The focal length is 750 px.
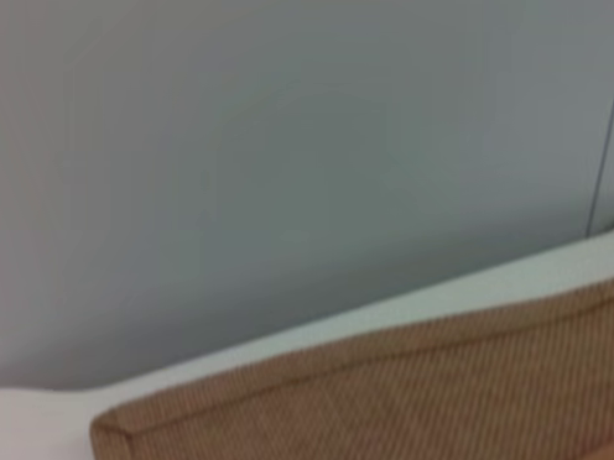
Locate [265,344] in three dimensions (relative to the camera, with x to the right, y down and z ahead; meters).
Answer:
(-0.020, 0.056, 0.372)

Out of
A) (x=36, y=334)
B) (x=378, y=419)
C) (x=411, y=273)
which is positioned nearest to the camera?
(x=378, y=419)

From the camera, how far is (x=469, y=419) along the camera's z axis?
31.5cm

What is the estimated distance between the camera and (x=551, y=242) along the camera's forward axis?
480mm

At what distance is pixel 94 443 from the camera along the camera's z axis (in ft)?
0.97

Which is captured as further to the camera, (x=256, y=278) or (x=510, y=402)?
(x=256, y=278)

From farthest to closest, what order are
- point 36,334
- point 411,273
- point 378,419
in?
point 411,273 → point 36,334 → point 378,419

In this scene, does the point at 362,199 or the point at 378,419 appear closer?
the point at 378,419

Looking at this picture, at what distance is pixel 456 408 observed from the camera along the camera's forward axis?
0.32 metres

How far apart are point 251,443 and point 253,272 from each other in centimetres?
11.4

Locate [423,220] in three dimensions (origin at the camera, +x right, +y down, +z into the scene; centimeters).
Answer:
(6.6, -0.5, 42.7)

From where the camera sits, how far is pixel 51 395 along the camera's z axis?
0.34 m

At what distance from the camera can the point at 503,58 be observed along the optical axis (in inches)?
15.37

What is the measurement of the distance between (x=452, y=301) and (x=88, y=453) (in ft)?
0.64

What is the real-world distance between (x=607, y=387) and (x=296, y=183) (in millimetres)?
169

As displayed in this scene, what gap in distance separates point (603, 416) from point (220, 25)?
0.751ft

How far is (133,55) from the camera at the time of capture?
1.015 feet

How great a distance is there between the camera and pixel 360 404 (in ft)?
1.03

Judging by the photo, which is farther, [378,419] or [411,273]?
[411,273]

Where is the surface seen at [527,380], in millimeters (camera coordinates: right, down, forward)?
(97, 66, 336)

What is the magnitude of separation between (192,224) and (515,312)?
0.529 feet

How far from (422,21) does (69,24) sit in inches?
6.40

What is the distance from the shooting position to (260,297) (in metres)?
0.41
